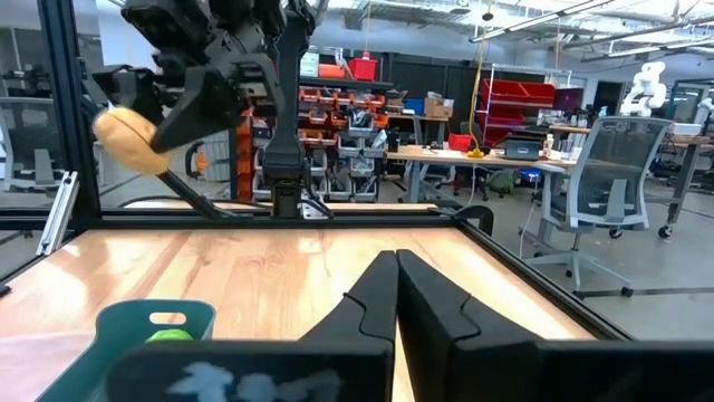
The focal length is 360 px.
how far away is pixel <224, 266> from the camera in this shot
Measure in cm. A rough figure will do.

54

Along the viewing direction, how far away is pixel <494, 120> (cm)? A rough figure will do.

363

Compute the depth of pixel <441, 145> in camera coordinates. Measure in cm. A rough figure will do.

271

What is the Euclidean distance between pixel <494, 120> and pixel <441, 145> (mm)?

1257

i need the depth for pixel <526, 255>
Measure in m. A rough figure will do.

2.57

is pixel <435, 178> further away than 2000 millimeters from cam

Yes.

